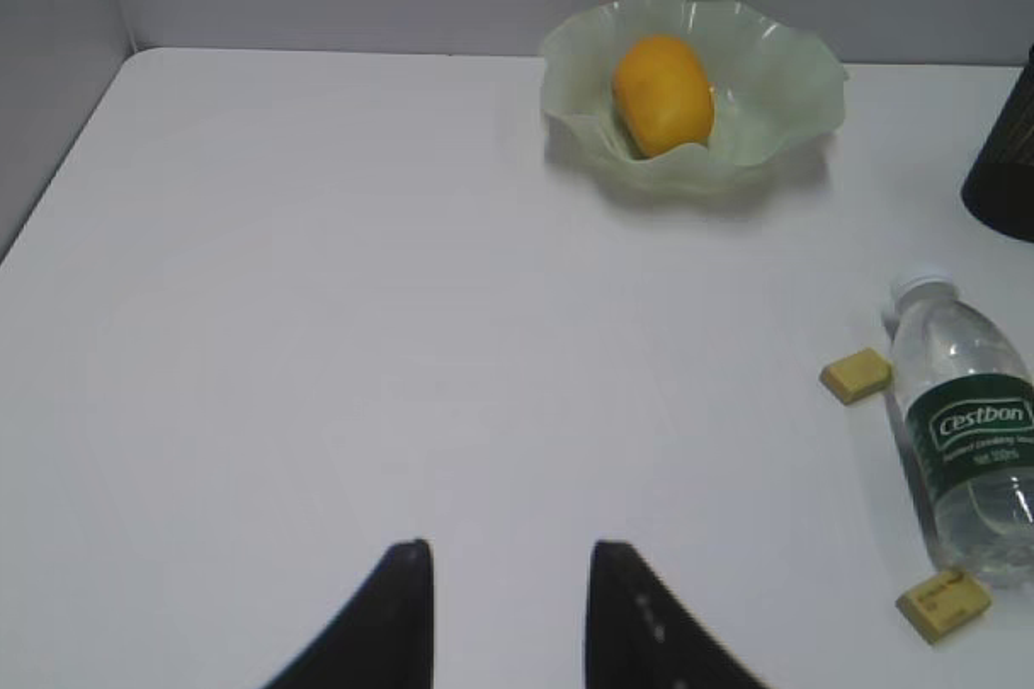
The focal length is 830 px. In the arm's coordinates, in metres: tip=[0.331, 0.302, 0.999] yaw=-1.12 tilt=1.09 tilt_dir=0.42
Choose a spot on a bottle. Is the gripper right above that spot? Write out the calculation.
Bottle: at (963, 392)
Spot straight below the gripper: below the picture
Offset right in the picture ~ 0.221 m
Offset up in the picture ~ 0.195 m
Picture right, in the arm's axes = (cos(yaw), sin(yaw)) = (cos(-1.12), sin(-1.12)) = (0.436, -0.900)
Picture up, in the arm's axes = (-sin(yaw), cos(yaw)) = (0.900, 0.436)
Move = offset right * picture right + offset up * picture up = 0.221 * (0.436, -0.900) + 0.195 * (0.900, 0.436) = (0.272, -0.114) m
Target = tip + move = (0.331, 0.302) + (0.272, -0.114) = (0.603, 0.188) m
Length of the move = sqrt(0.272**2 + (-0.114)**2) = 0.295 m
Lined up (within 0.02 m)? 0.295 >= 0.02, so no
